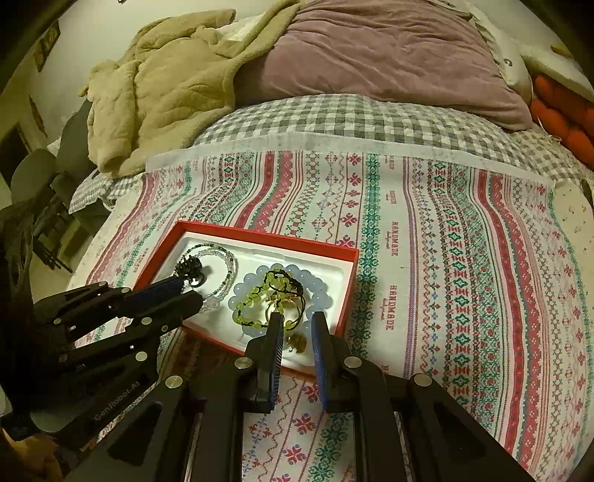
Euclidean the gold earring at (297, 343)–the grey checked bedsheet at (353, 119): 33.6 cm
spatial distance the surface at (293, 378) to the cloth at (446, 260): 17.5 cm
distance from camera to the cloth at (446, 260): 18.8 cm
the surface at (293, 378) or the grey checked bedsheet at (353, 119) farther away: the grey checked bedsheet at (353, 119)
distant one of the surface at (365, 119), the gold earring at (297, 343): the surface at (365, 119)
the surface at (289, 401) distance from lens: 15.1 cm
